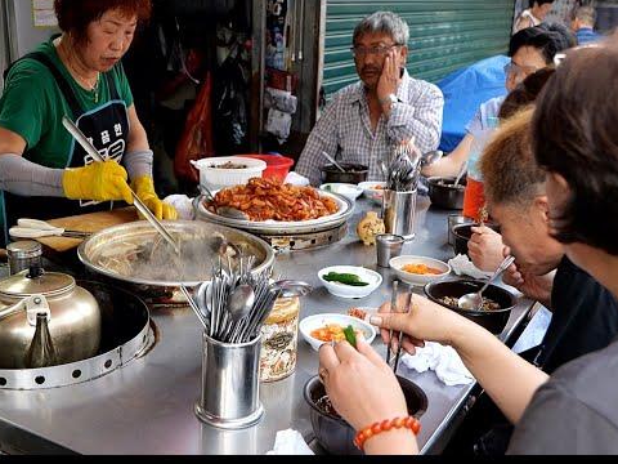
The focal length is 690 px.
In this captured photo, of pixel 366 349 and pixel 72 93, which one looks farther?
pixel 72 93

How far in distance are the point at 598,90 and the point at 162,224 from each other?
1822mm

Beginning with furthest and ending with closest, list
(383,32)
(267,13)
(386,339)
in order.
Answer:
(267,13) > (383,32) > (386,339)

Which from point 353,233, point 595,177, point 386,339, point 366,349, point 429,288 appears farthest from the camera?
point 353,233

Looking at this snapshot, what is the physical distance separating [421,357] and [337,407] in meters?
0.54

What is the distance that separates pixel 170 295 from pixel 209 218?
690 mm

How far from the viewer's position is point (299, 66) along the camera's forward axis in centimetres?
612

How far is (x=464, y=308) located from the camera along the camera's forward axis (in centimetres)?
225

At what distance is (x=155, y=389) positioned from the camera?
5.75ft

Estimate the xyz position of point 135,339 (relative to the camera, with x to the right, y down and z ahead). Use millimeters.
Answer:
(-474, 294, 1882)

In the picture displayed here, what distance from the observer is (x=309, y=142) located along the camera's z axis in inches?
183

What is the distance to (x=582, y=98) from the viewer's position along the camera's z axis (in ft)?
3.48

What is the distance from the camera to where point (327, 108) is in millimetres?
4644

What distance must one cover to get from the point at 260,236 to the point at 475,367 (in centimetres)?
122

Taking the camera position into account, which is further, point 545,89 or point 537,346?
point 537,346

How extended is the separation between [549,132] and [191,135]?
4922mm

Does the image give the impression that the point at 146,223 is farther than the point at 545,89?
Yes

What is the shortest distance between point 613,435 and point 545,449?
96mm

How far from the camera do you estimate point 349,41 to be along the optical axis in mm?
6673

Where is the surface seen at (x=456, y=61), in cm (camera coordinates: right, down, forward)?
(199, -231, 944)

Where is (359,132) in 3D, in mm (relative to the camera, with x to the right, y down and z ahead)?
(328, -645, 4492)

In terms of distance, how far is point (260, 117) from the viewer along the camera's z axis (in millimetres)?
6228

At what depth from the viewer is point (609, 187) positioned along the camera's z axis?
1070 millimetres
